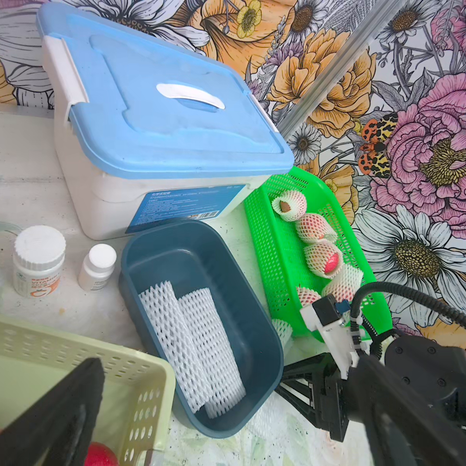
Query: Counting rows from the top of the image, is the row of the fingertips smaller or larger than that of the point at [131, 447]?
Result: smaller
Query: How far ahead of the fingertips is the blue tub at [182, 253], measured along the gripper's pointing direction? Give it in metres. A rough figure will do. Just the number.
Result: 0.31
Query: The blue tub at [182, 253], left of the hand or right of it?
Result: left
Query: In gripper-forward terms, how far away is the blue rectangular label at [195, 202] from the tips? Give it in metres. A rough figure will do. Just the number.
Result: 0.31
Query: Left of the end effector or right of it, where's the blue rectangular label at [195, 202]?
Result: left
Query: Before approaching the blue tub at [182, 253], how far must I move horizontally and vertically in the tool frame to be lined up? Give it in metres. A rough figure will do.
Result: 0.08 to the left, then 0.15 down
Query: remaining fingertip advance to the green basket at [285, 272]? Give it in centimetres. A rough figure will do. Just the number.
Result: 28
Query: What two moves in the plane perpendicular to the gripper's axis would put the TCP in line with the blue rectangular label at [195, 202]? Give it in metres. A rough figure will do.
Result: 0.06 to the left, then 0.06 down
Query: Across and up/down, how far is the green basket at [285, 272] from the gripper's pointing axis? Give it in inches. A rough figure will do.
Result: 3 to the right, then 7 down
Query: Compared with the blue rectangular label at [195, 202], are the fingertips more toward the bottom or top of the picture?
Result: bottom
